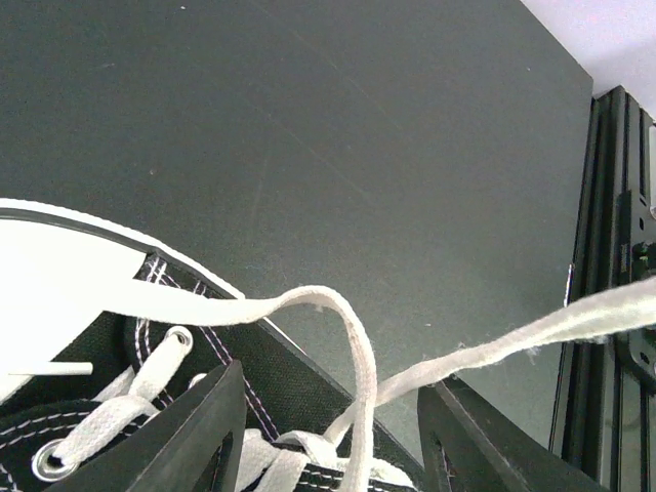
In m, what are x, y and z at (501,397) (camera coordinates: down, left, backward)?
(0.082, -0.096, -0.223)

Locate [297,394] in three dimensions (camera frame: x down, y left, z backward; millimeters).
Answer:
(50, 11, -141)

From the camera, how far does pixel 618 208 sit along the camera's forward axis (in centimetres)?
37.7

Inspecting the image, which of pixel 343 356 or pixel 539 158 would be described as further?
pixel 539 158

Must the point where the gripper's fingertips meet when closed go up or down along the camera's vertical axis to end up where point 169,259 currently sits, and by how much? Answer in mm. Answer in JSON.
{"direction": "up", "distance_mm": 30}

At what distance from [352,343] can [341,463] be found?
0.072 meters

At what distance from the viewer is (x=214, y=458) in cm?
8.1

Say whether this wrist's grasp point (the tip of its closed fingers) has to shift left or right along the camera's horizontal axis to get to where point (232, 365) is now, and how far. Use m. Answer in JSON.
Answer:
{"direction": "left", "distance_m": 0.022}

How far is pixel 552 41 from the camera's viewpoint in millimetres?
466

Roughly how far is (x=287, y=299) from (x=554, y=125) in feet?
1.128

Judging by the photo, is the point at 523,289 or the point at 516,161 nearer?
the point at 523,289

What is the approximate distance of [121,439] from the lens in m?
0.098

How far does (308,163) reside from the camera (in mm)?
216

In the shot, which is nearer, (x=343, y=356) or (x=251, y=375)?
(x=251, y=375)

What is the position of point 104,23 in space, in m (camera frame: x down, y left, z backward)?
(-0.106, 0.105, -0.187)

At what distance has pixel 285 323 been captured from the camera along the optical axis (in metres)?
0.177

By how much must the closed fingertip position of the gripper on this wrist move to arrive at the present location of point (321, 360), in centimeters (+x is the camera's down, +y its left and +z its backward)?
(1.6, 0.4, -8.3)

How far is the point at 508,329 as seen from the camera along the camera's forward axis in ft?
0.807

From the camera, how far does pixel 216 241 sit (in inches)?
6.88

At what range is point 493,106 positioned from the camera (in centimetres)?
34.0

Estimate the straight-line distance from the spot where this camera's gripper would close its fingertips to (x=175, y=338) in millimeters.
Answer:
51

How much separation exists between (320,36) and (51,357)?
9.43 inches

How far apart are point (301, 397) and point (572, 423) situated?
209 mm

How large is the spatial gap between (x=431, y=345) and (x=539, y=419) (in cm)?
8.6

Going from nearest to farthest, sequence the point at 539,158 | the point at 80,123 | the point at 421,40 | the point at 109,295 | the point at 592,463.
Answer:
the point at 109,295 → the point at 80,123 → the point at 592,463 → the point at 421,40 → the point at 539,158

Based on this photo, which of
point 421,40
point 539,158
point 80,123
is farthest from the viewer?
point 539,158

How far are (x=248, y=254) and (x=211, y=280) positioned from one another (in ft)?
0.132
